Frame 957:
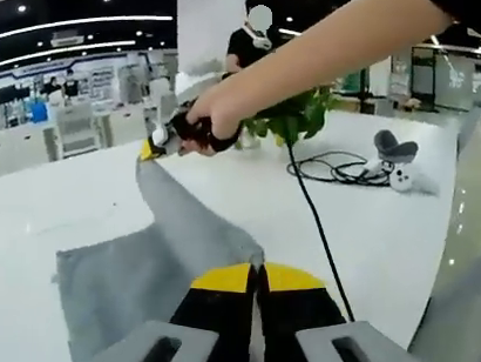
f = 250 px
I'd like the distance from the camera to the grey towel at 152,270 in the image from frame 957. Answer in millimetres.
348 mm.

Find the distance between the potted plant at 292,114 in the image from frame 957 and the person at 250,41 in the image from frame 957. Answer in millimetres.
1139 mm.

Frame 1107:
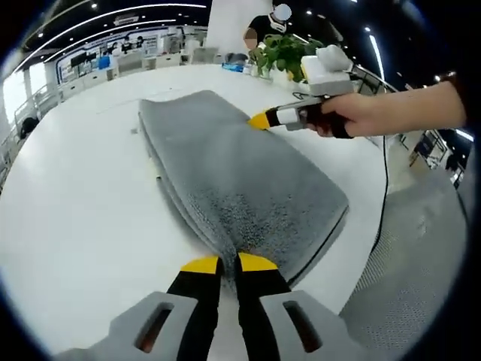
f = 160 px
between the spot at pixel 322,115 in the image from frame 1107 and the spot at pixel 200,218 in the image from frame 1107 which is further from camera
The spot at pixel 322,115 in the image from frame 1107.

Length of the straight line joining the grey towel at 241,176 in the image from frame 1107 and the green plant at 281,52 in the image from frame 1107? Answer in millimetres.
665 mm.

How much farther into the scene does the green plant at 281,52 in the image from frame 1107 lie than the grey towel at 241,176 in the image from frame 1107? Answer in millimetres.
318 mm.

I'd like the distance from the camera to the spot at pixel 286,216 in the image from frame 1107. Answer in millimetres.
147 mm.

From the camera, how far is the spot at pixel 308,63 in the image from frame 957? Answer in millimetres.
214 mm.

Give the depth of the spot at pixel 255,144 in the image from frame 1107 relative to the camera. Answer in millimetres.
218 mm.

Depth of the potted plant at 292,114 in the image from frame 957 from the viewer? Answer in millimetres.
682 mm.

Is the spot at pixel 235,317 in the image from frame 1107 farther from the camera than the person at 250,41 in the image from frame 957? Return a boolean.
False

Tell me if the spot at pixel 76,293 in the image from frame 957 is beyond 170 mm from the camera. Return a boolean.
True

